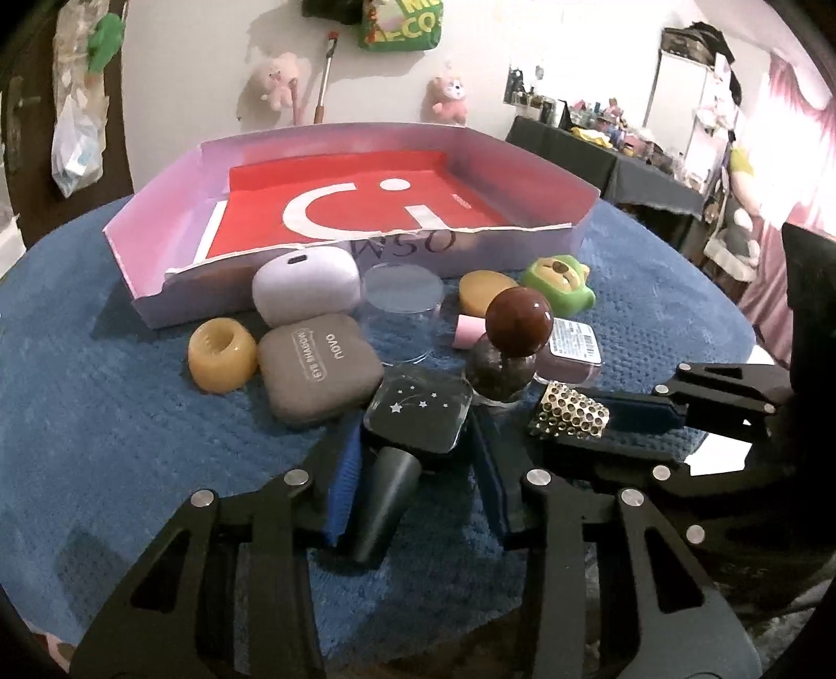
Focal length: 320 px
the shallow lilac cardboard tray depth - 0.15 m
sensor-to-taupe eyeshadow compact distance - 0.12 m
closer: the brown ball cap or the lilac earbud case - the brown ball cap
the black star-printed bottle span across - 0.03 m
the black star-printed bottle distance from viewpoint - 0.11 m
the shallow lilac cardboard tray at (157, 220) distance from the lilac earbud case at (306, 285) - 0.14 m
